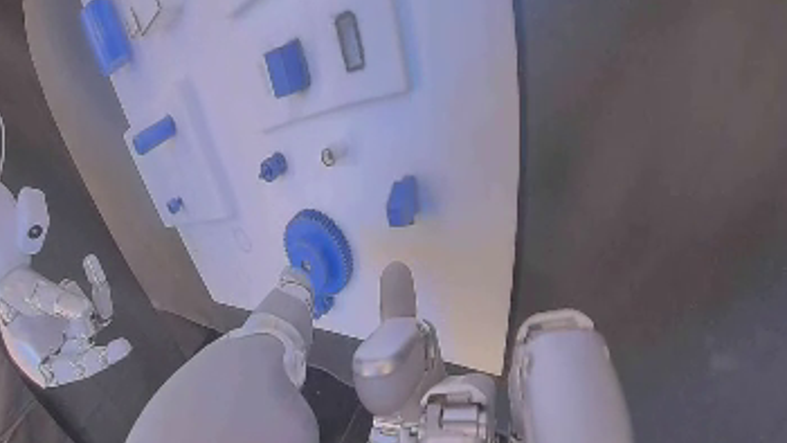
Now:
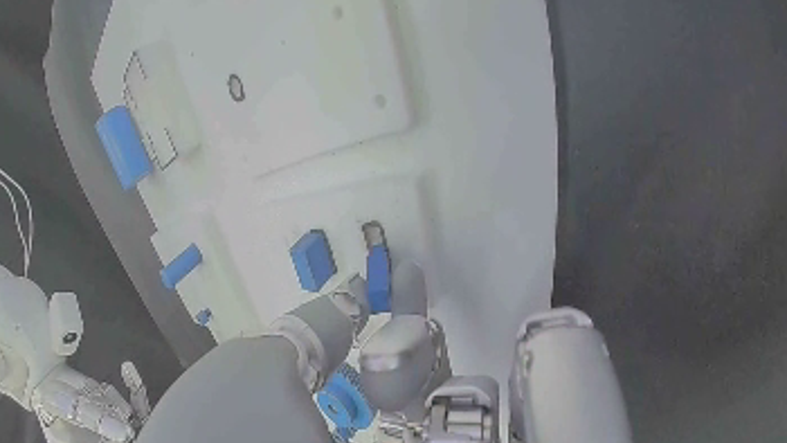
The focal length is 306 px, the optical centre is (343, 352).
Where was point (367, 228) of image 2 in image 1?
[339, 21]
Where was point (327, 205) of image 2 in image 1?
[302, 16]
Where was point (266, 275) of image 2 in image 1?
[240, 127]
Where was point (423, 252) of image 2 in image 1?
[392, 32]
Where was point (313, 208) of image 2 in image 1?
[289, 22]
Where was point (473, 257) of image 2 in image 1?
[438, 34]
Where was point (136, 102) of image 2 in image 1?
out of view
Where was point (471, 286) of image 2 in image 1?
[439, 67]
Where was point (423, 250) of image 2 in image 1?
[392, 29]
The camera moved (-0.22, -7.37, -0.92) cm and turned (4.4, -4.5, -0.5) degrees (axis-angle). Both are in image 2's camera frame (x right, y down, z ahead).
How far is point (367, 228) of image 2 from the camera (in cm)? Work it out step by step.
In image 1: (339, 21)
Lens distortion: too large to triangulate
Depth by eye ≈ 13.3 cm
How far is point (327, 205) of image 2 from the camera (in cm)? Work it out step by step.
In image 1: (302, 16)
Lens distortion: too large to triangulate
Depth by eye ≈ 14.2 cm
